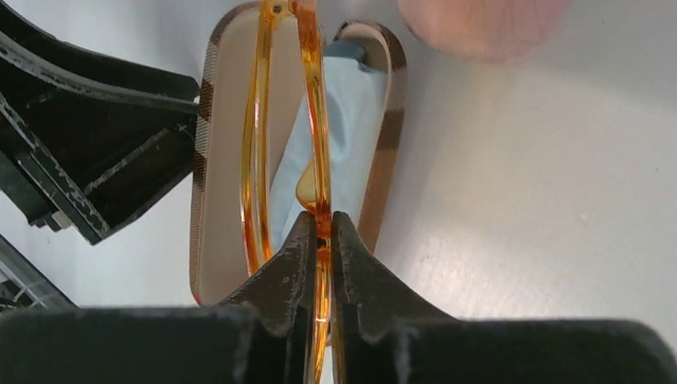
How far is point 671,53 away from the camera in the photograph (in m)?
0.157

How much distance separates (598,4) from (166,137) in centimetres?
18.4

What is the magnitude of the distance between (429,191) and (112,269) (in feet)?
1.029

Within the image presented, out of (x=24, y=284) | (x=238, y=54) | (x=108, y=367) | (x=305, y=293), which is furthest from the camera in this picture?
(x=24, y=284)

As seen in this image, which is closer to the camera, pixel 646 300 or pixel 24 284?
pixel 646 300

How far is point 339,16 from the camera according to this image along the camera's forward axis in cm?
22.0

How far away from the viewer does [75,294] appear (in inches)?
17.94

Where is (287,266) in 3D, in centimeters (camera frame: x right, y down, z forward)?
(-1.1, 1.6, 9.7)

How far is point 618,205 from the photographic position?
0.178 m

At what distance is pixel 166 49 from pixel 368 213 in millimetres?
182

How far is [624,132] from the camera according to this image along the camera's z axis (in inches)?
6.71

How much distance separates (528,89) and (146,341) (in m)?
0.184

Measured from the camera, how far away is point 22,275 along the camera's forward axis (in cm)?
51.5

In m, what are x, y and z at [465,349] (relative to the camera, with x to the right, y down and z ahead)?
(0.009, 0.011, 0.033)

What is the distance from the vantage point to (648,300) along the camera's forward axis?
182 millimetres

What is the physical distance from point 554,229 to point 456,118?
0.206 ft

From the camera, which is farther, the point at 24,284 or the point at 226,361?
the point at 24,284

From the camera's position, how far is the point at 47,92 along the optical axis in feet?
0.557

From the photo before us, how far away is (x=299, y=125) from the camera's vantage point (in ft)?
0.641

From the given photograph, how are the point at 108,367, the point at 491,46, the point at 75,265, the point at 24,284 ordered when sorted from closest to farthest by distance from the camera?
the point at 108,367
the point at 491,46
the point at 75,265
the point at 24,284

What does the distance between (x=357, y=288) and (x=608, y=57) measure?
0.142 meters

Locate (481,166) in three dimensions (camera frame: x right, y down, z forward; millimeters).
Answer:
(63, -12, 203)
